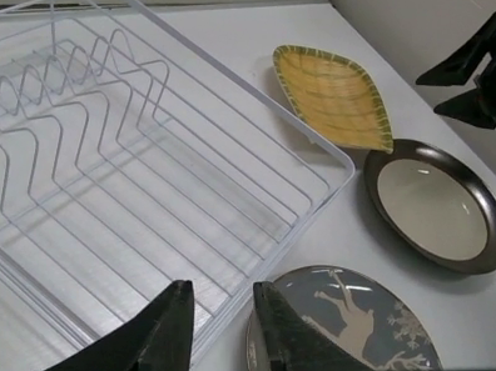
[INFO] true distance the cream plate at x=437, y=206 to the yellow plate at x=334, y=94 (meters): 0.222
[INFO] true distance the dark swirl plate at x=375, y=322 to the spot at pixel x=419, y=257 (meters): 0.139
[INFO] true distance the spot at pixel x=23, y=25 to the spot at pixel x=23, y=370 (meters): 0.453
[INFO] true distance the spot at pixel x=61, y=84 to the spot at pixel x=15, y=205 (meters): 0.188
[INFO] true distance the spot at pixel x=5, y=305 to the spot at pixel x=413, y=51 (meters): 0.797
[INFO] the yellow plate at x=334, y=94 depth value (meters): 0.746
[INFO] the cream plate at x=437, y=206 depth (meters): 0.669
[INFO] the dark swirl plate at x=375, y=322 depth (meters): 0.501
